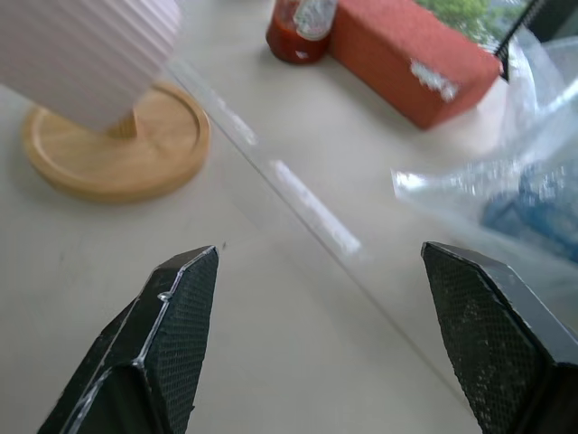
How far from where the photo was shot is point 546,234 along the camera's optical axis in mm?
231

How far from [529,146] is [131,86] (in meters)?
0.237

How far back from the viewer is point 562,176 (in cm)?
21.3

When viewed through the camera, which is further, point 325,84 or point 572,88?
point 325,84

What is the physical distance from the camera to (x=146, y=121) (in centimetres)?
27.9

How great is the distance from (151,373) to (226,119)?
28.0 centimetres

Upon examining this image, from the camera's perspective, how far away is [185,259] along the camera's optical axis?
0.280 feet

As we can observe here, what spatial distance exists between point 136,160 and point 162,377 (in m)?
0.219

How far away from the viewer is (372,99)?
0.377m

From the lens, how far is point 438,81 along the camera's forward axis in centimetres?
32.7

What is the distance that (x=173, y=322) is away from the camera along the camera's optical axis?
6.8 cm

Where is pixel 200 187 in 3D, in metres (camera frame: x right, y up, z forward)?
(-0.061, 0.022, 0.262)

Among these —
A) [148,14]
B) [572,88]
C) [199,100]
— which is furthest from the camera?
[199,100]

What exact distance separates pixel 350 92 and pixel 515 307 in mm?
349

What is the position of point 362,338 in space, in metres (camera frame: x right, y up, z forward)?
(0.048, -0.075, 0.217)

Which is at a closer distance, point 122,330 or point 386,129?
point 122,330

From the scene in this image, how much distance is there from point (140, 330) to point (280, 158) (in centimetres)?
24.6

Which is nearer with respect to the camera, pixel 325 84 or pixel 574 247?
pixel 574 247

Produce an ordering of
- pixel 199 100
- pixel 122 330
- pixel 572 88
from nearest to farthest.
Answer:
pixel 122 330 < pixel 572 88 < pixel 199 100

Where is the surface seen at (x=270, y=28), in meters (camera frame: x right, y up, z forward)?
(-0.014, 0.195, 0.367)

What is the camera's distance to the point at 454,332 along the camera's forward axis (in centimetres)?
8.1

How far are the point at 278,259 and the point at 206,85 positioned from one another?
195 millimetres

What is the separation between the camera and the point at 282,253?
0.801 ft
